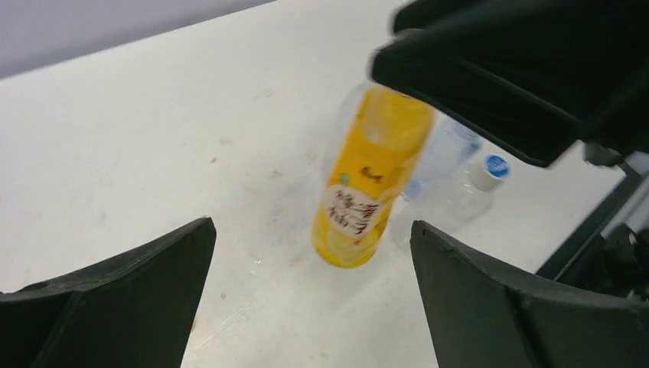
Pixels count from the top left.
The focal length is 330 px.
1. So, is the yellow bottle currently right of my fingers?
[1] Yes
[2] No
1
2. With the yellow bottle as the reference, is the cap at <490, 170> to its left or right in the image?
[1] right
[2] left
1
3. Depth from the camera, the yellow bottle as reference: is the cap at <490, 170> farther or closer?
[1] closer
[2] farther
2
